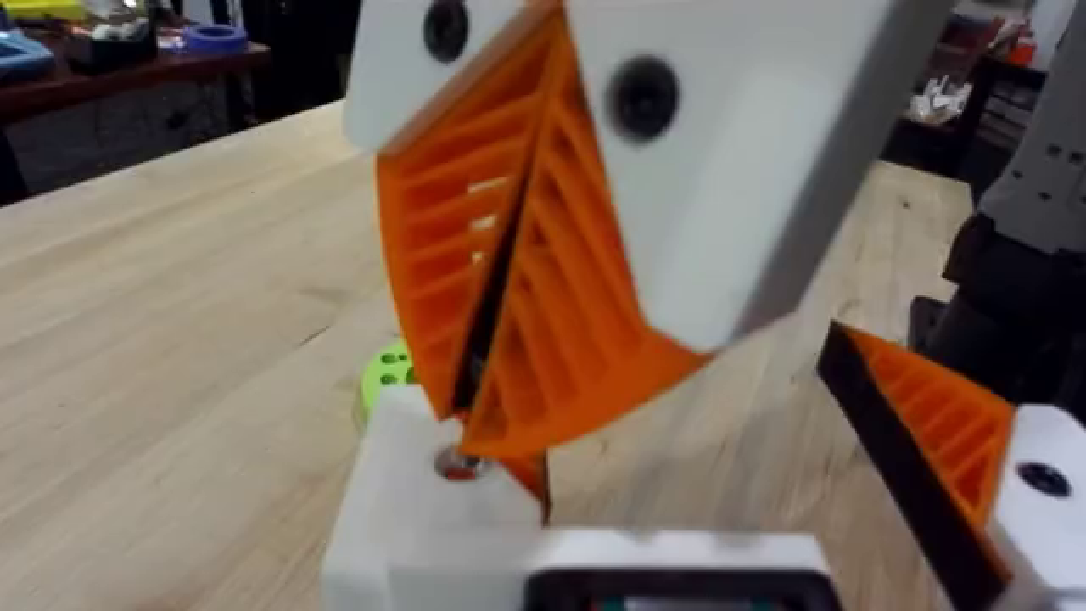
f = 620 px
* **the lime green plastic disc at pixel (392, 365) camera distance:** 38.3 cm
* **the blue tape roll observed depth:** 135.9 cm
